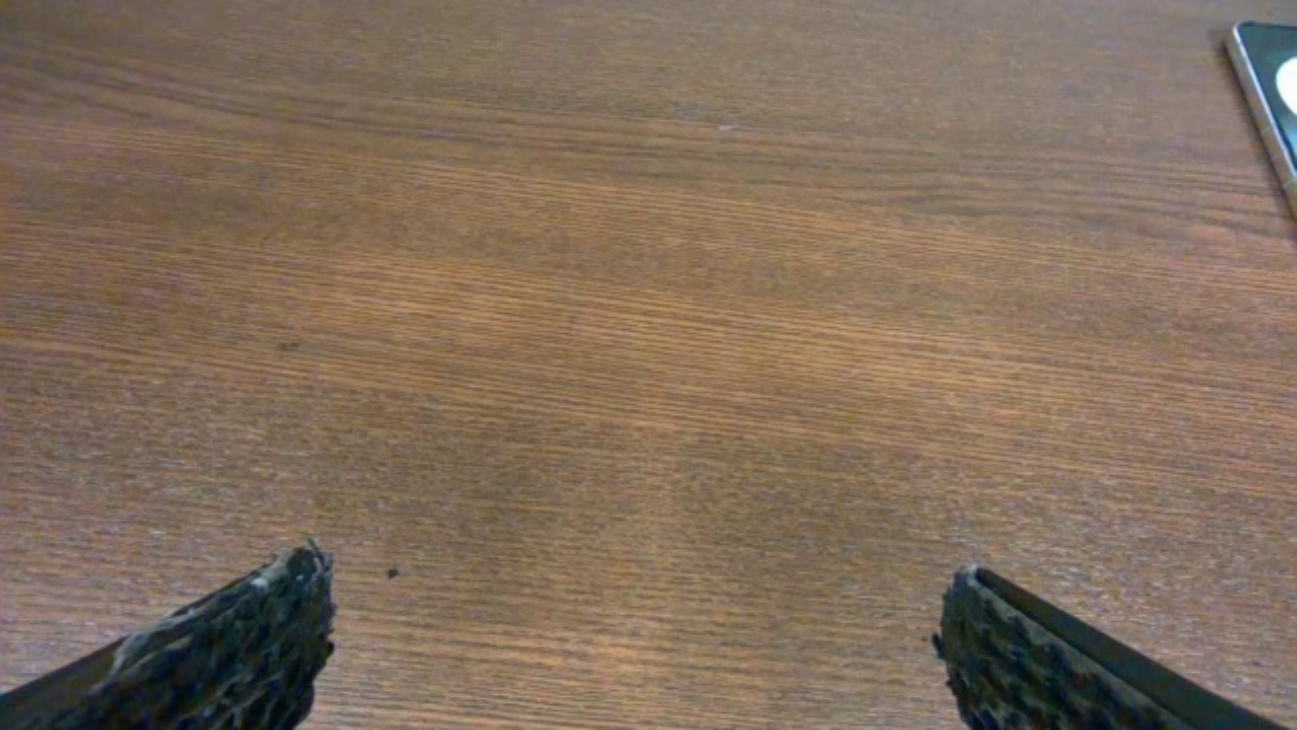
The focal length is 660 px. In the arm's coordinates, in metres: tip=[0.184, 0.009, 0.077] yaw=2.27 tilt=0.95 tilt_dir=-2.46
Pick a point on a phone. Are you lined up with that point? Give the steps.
Phone: pixel (1263, 43)
Going straight down, the gripper lands at: (632, 652)
Gap right in the picture ≈ 0.281 m
Gap up in the picture ≈ 0.259 m
Picture right, in the arm's axes = (cos(yaw), sin(yaw)) = (cos(2.27), sin(2.27)) = (-0.644, 0.765)
Picture up, in the arm's axes = (-sin(yaw), cos(yaw)) = (-0.765, -0.644)
Move = gap right * picture right + gap up * picture up = 0.281 * (-0.644, 0.765) + 0.259 * (-0.765, -0.644) = (-0.379, 0.048) m
New position = tip + move = (0.184, 0.009) + (-0.379, 0.048) = (-0.195, 0.057) m
Length of the move = sqrt((-0.379)^2 + 0.048^2) = 0.382 m
Lined up (within 0.02 m)? 0.382 >= 0.02, so no
